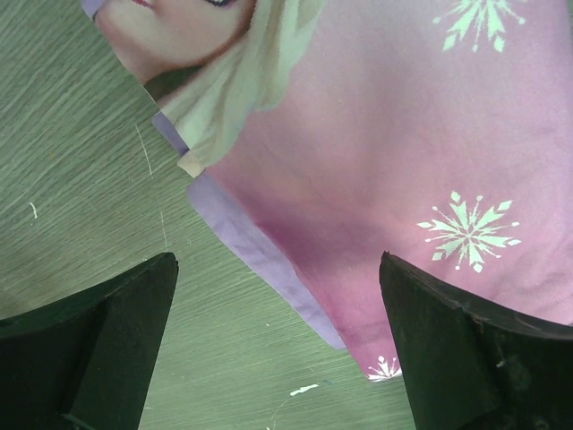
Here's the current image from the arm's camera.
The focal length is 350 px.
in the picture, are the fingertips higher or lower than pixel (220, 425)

higher

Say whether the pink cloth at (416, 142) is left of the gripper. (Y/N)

N

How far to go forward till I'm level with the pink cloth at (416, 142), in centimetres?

approximately 2.4 cm

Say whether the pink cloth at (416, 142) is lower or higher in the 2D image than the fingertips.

higher

